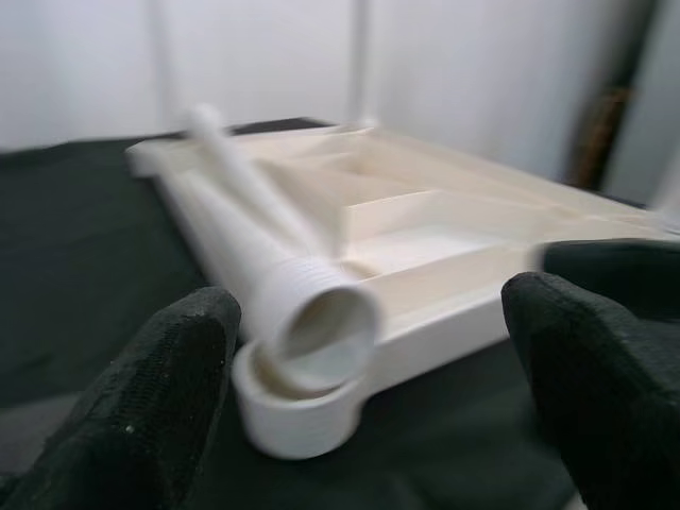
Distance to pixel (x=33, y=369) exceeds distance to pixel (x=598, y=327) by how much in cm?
17.5 centimetres
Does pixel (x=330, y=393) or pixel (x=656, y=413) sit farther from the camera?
pixel (x=330, y=393)
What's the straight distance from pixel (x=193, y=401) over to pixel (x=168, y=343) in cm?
1.2 centimetres
